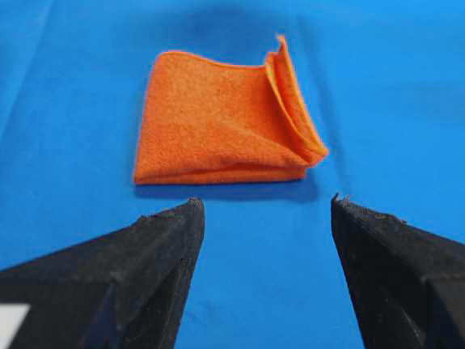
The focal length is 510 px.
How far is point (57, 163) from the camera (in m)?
0.419
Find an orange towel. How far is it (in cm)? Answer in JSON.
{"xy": [221, 121], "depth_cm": 43.5}
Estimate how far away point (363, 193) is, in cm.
40.8
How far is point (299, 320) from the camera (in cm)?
33.5
